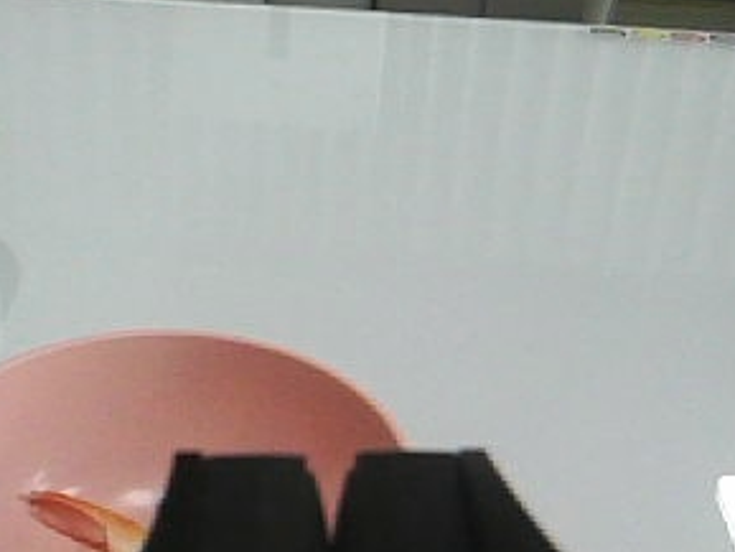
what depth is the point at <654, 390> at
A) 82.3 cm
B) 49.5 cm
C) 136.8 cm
B)

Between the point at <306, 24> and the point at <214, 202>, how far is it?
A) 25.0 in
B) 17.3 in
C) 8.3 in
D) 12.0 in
D)

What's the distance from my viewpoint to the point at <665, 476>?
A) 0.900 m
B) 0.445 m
B)

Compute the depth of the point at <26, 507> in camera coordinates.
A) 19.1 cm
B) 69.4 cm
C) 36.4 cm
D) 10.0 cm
C)

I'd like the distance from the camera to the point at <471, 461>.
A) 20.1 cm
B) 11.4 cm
B)

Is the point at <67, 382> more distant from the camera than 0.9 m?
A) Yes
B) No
B)

